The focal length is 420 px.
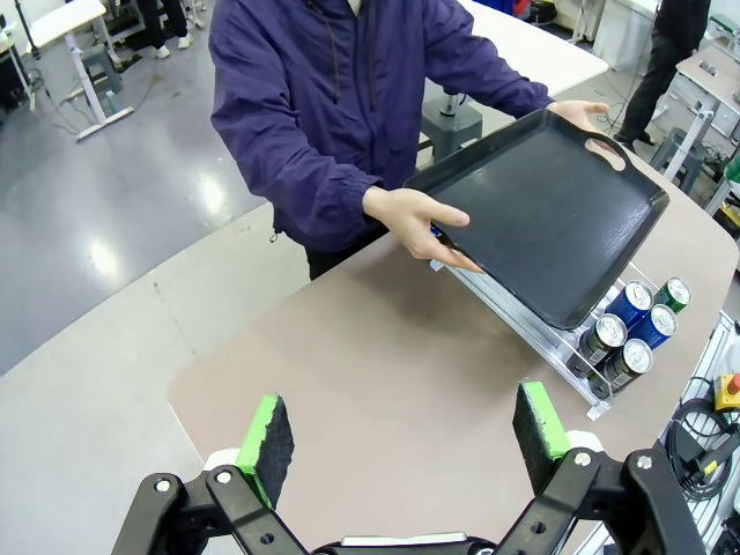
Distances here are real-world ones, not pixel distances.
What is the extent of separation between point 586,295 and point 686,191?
6.904ft

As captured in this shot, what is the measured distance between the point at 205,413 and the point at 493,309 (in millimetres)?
480

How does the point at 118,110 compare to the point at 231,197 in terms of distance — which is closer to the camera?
the point at 231,197

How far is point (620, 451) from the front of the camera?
0.532 metres

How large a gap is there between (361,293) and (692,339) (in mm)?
645

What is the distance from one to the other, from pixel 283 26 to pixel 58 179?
246.8 cm

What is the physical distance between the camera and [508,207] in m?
0.578

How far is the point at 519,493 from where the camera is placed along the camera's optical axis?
508 mm

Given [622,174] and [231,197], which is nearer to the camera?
[622,174]

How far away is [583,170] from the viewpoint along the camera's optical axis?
24.44 inches

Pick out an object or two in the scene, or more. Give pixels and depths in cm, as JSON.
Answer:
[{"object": "person", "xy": [334, 104], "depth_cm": 63.9}, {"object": "tray", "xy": [544, 220], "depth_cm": 56.1}]

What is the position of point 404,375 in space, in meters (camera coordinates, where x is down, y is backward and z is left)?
(0.137, -0.608, -0.052)

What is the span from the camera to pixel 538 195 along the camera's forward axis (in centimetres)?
58.9

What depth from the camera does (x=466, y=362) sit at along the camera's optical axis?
619 millimetres

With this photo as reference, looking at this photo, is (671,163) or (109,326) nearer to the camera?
(109,326)

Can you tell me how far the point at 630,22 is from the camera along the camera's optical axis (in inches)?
105.52

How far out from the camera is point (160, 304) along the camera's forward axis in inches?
65.31

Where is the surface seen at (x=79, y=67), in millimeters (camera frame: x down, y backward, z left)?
(-1352, -1938, 1828)
